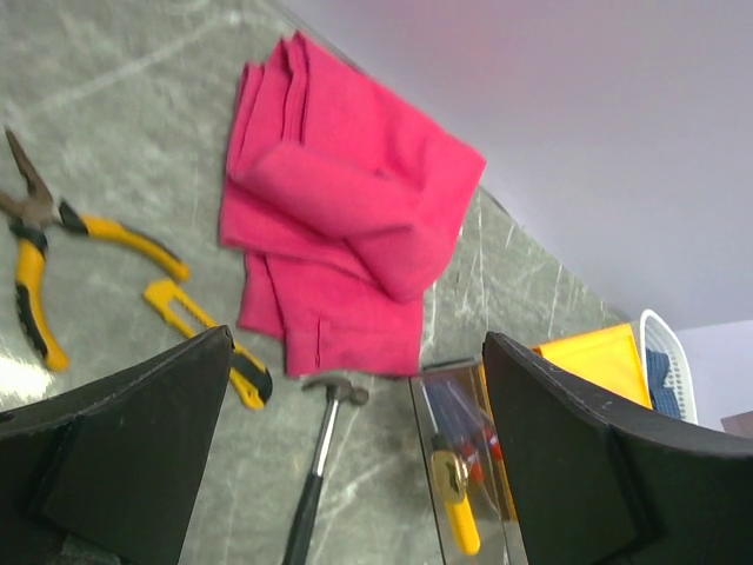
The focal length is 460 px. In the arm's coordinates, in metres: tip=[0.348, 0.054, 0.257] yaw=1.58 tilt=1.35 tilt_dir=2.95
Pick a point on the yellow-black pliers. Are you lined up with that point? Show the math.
Yellow-black pliers: at (35, 212)
Going straight down, the gripper lands at: (138, 409)
Offset right in the picture ≈ -0.090 m
Offset up in the picture ≈ 0.114 m
Picture right, in the arm's axes = (cos(yaw), sin(yaw)) = (cos(1.58), sin(1.58)) = (-0.009, 1.000)
Picture up, in the arm's axes = (-sin(yaw), cos(yaw)) = (-1.000, -0.009)
Move = offset right × picture right + offset up × picture up = -0.090 × (-0.009, 1.000) + 0.114 × (-1.000, -0.009) = (-0.113, -0.091) m
Target = tip + move = (0.348, 0.054) + (-0.113, -0.091) = (0.235, -0.037) m
Distance to move = √((-0.113)² + (-0.091)²) = 0.145 m
Lined up (within 0.02 m)? 0.145 ≥ 0.02, so no
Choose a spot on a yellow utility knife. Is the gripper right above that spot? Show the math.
Yellow utility knife: at (250, 376)
Going straight down, the gripper lands at: (138, 409)
Offset right in the picture ≈ 0.075 m
Offset up in the picture ≈ 0.032 m
Picture right, in the arm's axes = (cos(yaw), sin(yaw)) = (cos(1.58), sin(1.58)) = (-0.009, 1.000)
Picture up, in the arm's axes = (-sin(yaw), cos(yaw)) = (-1.000, -0.009)
Move = offset right × picture right + offset up × picture up = 0.075 × (-0.009, 1.000) + 0.032 × (-1.000, -0.009) = (-0.033, 0.075) m
Target = tip + move = (0.348, 0.054) + (-0.033, 0.075) = (0.315, 0.129) m
Distance to move = √((-0.033)² + 0.075²) = 0.082 m
Lined up (within 0.02 m)? 0.082 ≥ 0.02, so no
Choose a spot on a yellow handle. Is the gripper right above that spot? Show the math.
Yellow handle: at (30, 267)
Going straight down, the gripper lands at: (138, 409)
Offset right in the picture ≈ -0.084 m
Offset up in the picture ≈ 0.077 m
Picture right, in the arm's axes = (cos(yaw), sin(yaw)) = (cos(1.58), sin(1.58)) = (-0.009, 1.000)
Picture up, in the arm's axes = (-sin(yaw), cos(yaw)) = (-1.000, -0.009)
Move = offset right × picture right + offset up × picture up = -0.084 × (-0.009, 1.000) + 0.077 × (-1.000, -0.009) = (-0.076, -0.085) m
Target = tip + move = (0.348, 0.054) + (-0.076, -0.085) = (0.272, -0.031) m
Distance to move = √((-0.076)² + (-0.085)²) = 0.114 m
Lined up (within 0.02 m)? 0.114 ≥ 0.02, so no
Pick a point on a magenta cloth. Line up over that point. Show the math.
Magenta cloth: at (348, 188)
Going straight down, the gripper lands at: (138, 409)
Offset right in the picture ≈ 0.109 m
Offset up in the picture ≈ 0.185 m
Picture right, in the arm's axes = (cos(yaw), sin(yaw)) = (cos(1.58), sin(1.58)) = (-0.009, 1.000)
Picture up, in the arm's axes = (-sin(yaw), cos(yaw)) = (-1.000, -0.009)
Move = offset right × picture right + offset up × picture up = 0.109 × (-0.009, 1.000) + 0.185 × (-1.000, -0.009) = (-0.186, 0.107) m
Target = tip + move = (0.348, 0.054) + (-0.186, 0.107) = (0.162, 0.161) m
Distance to move = √((-0.186)² + 0.107²) = 0.215 m
Lined up to begin with (within 0.02 m)? 0.215 ≥ 0.02, so no
